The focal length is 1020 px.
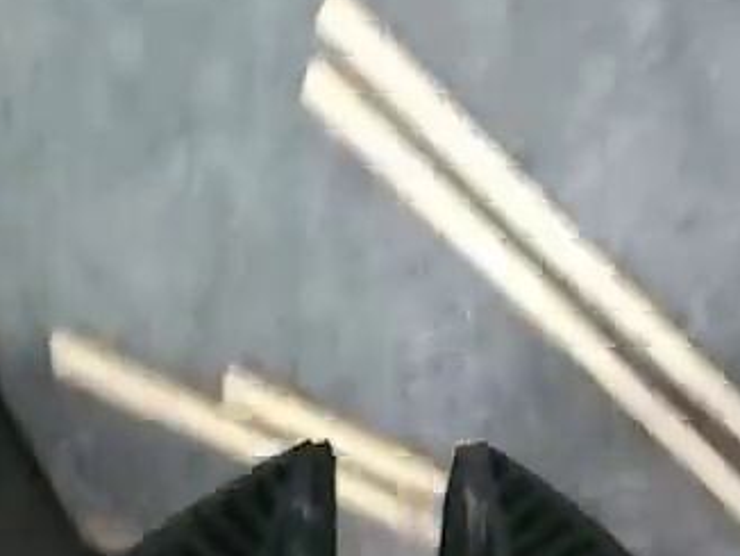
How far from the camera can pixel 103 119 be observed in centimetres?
17.5

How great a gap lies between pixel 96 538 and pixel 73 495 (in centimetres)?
1.1

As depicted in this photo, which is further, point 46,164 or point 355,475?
point 355,475

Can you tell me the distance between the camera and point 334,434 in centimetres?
19.6

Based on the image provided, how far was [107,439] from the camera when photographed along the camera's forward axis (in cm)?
20.2

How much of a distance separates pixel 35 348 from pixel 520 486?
112mm

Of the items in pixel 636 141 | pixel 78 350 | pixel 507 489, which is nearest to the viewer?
pixel 507 489

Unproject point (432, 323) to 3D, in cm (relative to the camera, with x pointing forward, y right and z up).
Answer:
(18.8, 1.2, -0.8)

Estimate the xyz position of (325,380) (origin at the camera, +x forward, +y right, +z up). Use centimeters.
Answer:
(19.4, -0.8, -1.9)

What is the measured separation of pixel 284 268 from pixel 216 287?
13 mm

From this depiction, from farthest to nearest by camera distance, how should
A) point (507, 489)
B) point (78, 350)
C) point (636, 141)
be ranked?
point (78, 350) → point (636, 141) → point (507, 489)

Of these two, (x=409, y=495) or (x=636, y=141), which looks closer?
(x=636, y=141)

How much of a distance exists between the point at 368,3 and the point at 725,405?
0.320 feet

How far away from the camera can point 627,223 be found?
0.580 feet

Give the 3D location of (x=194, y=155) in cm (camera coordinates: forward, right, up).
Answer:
(17.7, -3.0, 2.1)

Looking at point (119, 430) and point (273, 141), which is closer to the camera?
point (273, 141)

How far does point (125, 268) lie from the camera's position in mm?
188

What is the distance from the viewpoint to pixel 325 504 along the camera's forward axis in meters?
0.123

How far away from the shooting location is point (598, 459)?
0.196 metres

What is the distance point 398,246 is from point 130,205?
0.155 ft

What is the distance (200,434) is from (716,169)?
0.107 meters

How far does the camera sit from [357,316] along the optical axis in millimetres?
188

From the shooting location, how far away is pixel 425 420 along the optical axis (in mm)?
196
